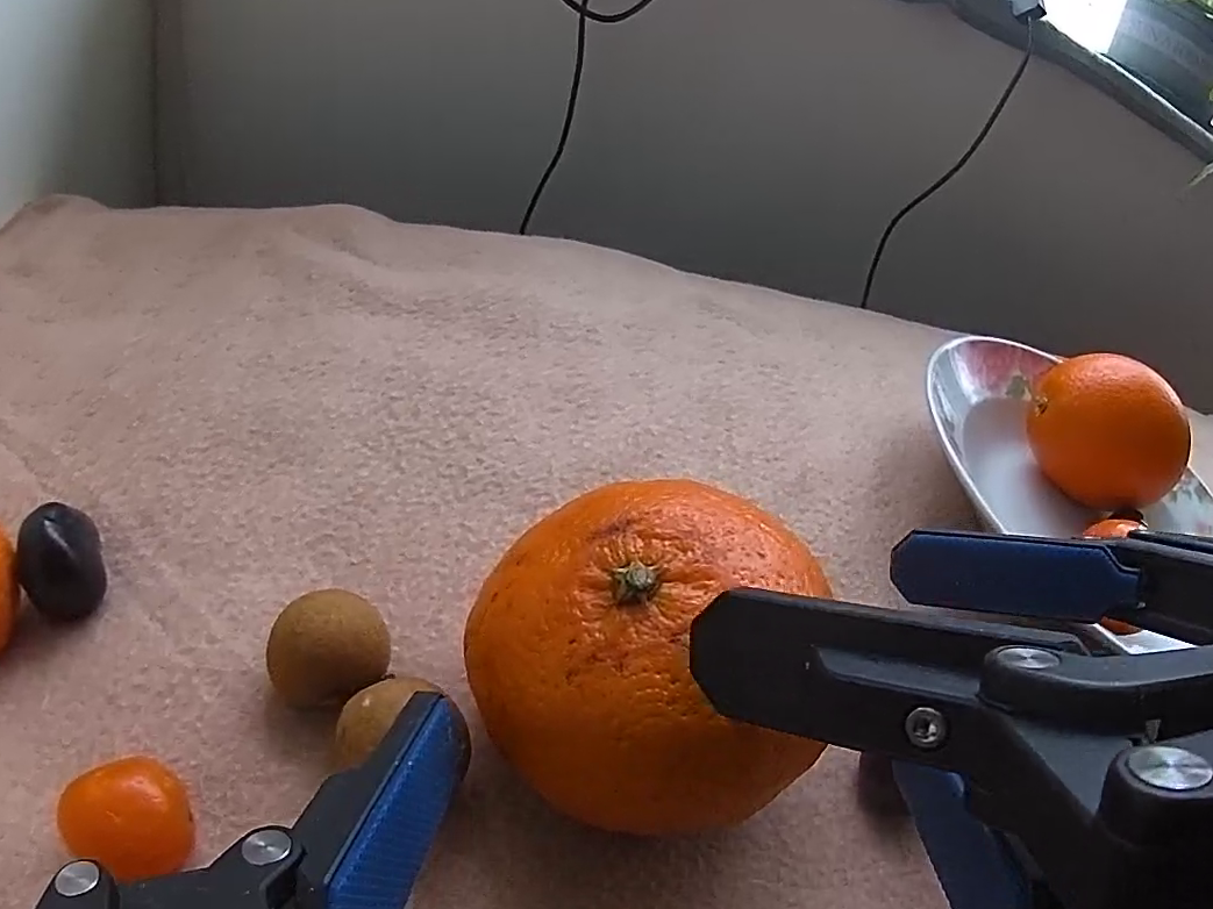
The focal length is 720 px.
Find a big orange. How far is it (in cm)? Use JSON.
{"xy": [578, 660], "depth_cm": 11.1}
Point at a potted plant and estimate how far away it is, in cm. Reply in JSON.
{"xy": [1199, 41], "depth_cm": 37.9}
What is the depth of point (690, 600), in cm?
11.6
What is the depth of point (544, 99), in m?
0.353
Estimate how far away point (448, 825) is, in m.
0.126
